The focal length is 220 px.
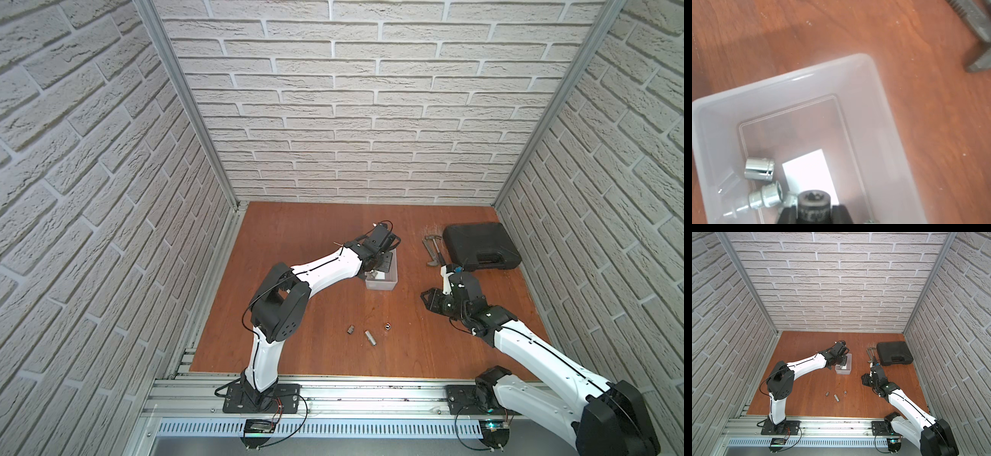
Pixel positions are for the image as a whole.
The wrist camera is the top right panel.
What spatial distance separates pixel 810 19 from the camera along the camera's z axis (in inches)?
8.14

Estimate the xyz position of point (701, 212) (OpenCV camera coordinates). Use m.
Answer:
(-0.113, 0.075, 0.171)

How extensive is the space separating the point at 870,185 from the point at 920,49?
0.135 m

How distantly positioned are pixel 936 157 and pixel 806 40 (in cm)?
16.2

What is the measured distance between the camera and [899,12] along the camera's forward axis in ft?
0.750

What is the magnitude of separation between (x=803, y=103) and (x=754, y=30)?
0.264 ft

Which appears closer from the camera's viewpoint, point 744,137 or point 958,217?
point 744,137

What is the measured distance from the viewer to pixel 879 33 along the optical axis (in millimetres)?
222

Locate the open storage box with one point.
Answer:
[778,83]

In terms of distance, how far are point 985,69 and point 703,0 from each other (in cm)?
28.5

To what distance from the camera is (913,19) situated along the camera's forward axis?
23.1 centimetres

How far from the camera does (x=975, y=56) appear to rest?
0.241 m

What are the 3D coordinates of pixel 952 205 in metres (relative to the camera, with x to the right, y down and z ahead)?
(0.099, 0.078, 0.222)

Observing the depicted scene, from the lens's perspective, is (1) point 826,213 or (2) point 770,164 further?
(2) point 770,164

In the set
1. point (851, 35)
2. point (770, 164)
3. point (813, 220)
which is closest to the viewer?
point (813, 220)

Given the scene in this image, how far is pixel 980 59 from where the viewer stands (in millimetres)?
227

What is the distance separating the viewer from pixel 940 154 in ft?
0.733

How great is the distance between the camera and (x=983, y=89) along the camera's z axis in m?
0.239

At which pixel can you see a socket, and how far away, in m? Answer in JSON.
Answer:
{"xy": [814, 207], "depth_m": 0.086}
